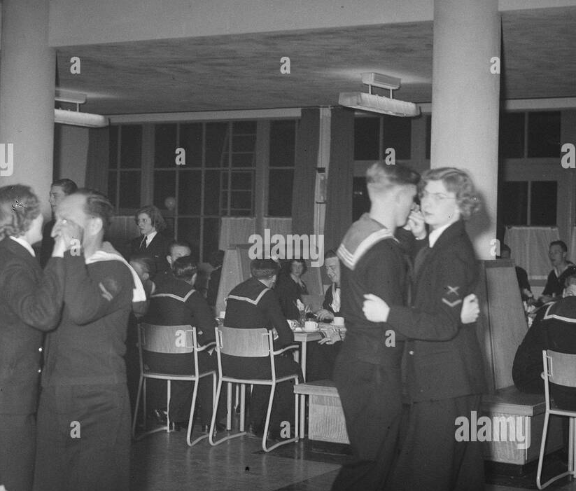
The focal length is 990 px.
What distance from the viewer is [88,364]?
3488 mm

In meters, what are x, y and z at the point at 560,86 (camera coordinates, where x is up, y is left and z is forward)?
(1.64, -2.82, 10.34)

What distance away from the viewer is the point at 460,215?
365 centimetres

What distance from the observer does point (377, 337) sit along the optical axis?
3.64 metres

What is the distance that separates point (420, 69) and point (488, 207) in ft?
10.5

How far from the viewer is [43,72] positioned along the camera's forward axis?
27.3 ft

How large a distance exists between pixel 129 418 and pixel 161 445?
3270mm

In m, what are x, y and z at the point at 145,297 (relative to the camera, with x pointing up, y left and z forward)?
(-0.20, 0.55, 3.78)

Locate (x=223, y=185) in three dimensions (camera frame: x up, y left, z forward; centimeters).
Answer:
(80, 87, 1344)

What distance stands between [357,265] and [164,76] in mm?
6762

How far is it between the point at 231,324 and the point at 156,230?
2222mm

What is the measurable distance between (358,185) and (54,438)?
959cm

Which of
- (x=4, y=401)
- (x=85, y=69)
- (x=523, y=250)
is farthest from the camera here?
(x=523, y=250)

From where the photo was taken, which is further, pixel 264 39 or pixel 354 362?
pixel 264 39

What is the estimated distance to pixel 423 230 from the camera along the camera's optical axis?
4.12 metres

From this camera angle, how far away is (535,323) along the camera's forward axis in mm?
6114

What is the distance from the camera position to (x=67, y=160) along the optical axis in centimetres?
1430

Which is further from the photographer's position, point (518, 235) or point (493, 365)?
point (518, 235)

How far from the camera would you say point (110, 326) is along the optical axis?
3536 millimetres

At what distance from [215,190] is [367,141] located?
2240 millimetres

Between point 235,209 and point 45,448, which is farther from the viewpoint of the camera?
point 235,209

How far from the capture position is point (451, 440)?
3572mm

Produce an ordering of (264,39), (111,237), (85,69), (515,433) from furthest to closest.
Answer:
(111,237)
(85,69)
(264,39)
(515,433)
